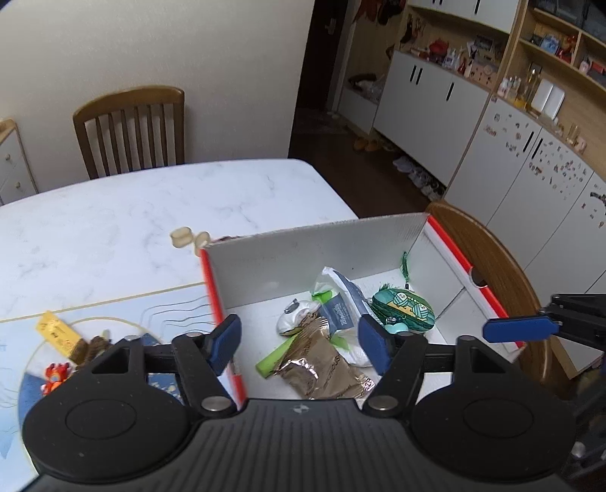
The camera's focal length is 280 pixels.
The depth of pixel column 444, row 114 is 66.6 in.
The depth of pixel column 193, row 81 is 36.9 in.
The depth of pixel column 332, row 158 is 87.8 in.
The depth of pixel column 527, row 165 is 48.4 in.
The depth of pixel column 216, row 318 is 8.0 in.
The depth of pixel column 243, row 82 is 40.7 in.
